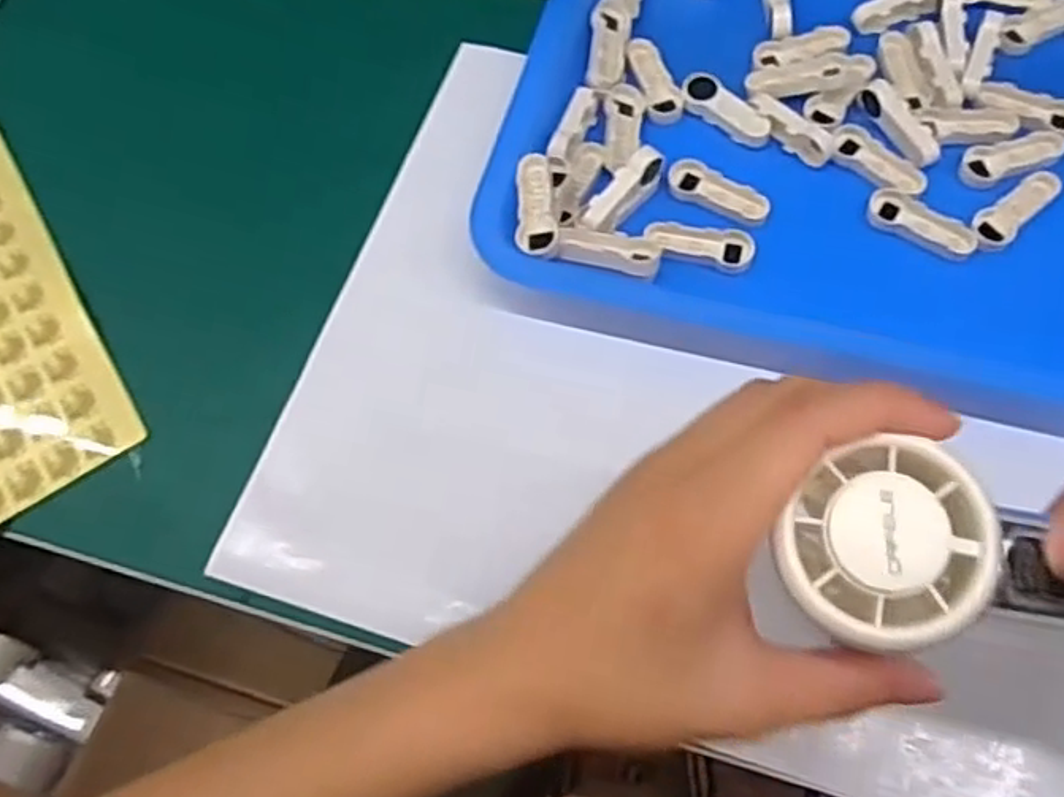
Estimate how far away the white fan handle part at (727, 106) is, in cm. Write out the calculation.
Opposite edges: (684, 82), (767, 143)
Real size ≈ 5.1 cm
Apparent size = √((767 − 684)² + (143 − 82)²) = 103 px
Focal length ≈ 930 px
Depth = focal length × real size / apparent size = 930 × 5.1 / 103 = 46.0 cm
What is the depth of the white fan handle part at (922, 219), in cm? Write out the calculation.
Opposite edges: (868, 202), (978, 246)
Real size ≈ 5.5 cm
Apparent size = √((978 − 868)² + (246 − 202)²) = 118 px
Depth = focal length × real size / apparent size = 930 × 5.5 / 118 = 43.3 cm
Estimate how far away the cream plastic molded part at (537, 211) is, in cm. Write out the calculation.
Opposite edges: (537, 154), (536, 255)
Real size ≈ 4.6 cm
Apparent size = √((537 − 536)² + (255 − 154)²) = 101 px
Depth = focal length × real size / apparent size = 930 × 4.6 / 101 = 42.4 cm
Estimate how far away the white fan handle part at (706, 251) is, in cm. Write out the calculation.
Opposite edges: (642, 234), (754, 254)
Real size ≈ 5.3 cm
Apparent size = √((754 − 642)² + (254 − 234)²) = 114 px
Depth = focal length × real size / apparent size = 930 × 5.3 / 114 = 43.2 cm
